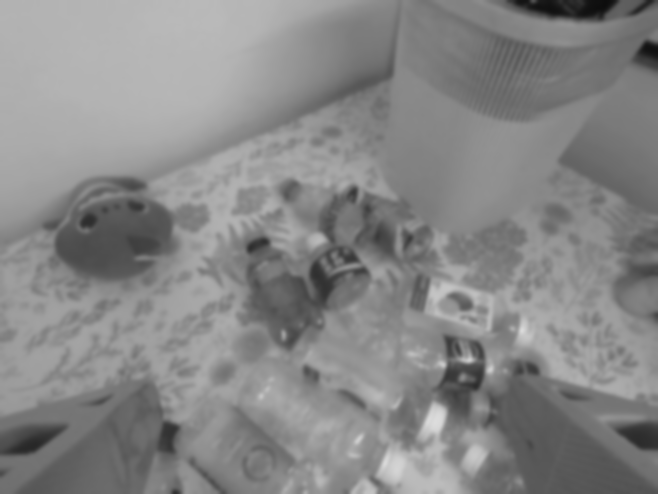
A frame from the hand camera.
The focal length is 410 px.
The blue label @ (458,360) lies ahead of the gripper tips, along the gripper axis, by 9.7 in.
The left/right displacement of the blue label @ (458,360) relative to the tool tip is 5.0 in right.
